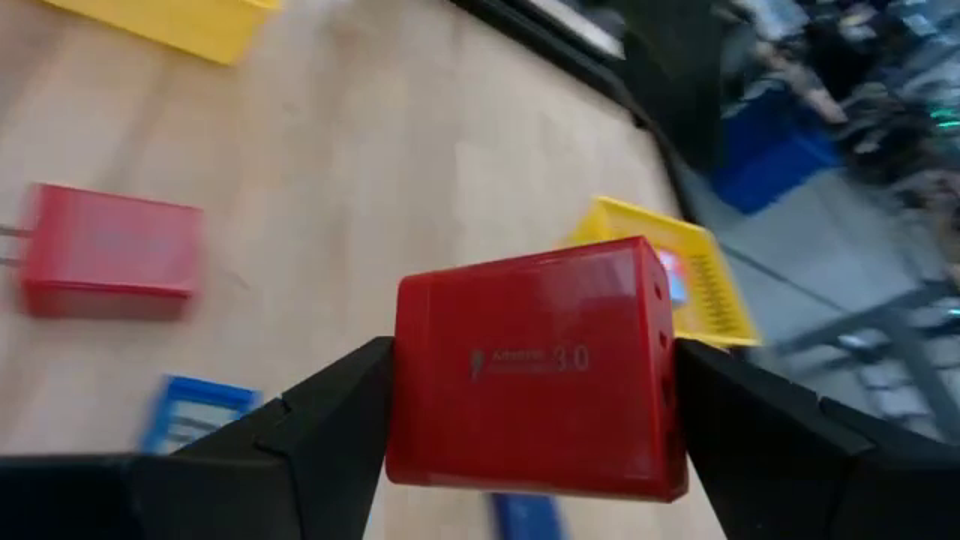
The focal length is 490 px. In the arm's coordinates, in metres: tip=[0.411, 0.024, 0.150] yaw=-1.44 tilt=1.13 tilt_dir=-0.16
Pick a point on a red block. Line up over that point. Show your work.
Red block: pixel (528, 372)
Spot straight below the gripper: (529, 355)
Error right in the picture: about -0.010 m
Error up in the picture: about -0.012 m
Picture right, in the arm's axes = (cos(yaw), sin(yaw)) = (cos(-1.44), sin(-1.44)) = (0.130, -0.991)
Picture up, in the arm's axes = (-sin(yaw), cos(yaw)) = (0.991, 0.130)
Move = error right * picture right + error up * picture up = -0.010 * (0.130, -0.991) + (-0.012) * (0.991, 0.130) = (-0.013, 0.008) m
Target = tip + move = (0.411, 0.024) + (-0.013, 0.008) = (0.398, 0.032) m
Distance to move = sqrt((-0.013)^2 + 0.008^2) = 0.015 m
Lined up before the move (within 0.02 m)? 0.015 < 0.02, so yes
